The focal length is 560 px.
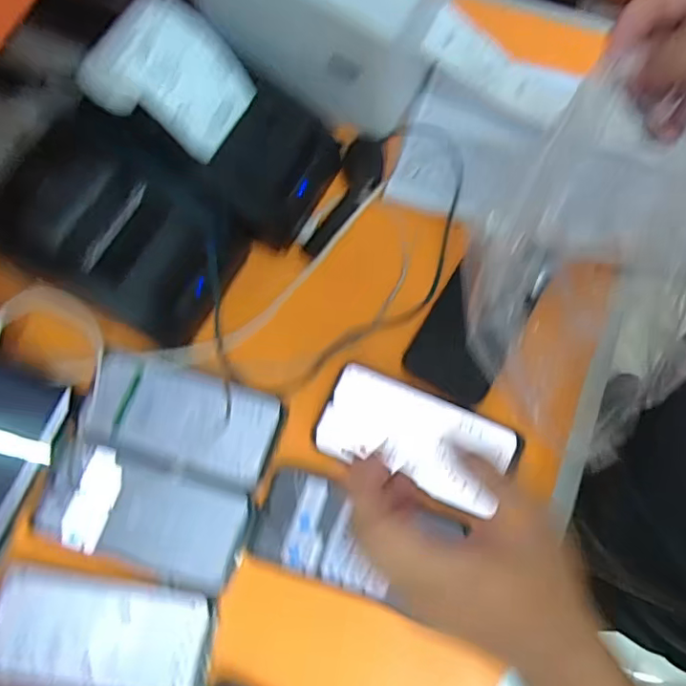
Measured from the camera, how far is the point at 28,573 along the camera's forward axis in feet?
1.502

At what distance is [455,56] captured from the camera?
543 millimetres

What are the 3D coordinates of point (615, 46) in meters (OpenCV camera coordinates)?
(0.152, -0.165, 0.306)

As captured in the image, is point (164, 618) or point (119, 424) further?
point (119, 424)

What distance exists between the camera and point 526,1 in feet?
2.101

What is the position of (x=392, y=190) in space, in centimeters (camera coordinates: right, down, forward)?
(5.0, -15.0, 55.9)

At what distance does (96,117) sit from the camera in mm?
483

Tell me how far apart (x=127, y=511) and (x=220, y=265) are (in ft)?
0.723

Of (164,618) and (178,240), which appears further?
(178,240)

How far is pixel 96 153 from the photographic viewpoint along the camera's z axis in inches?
18.84

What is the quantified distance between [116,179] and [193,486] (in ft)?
0.853

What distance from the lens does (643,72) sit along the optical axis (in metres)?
0.295

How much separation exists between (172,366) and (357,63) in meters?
0.319

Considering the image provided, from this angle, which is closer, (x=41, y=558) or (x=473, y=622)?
(x=473, y=622)

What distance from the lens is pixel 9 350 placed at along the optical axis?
498mm

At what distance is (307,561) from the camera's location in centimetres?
44.6

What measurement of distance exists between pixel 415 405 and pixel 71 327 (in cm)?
30.6

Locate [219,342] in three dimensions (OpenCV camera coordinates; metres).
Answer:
(-0.108, 0.000, 0.512)

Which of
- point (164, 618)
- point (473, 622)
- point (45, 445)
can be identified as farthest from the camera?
point (45, 445)

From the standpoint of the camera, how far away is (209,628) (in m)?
0.440

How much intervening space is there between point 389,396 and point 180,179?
0.255 m

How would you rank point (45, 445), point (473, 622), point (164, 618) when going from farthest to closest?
point (45, 445) > point (164, 618) > point (473, 622)

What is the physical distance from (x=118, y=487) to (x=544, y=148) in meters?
0.507
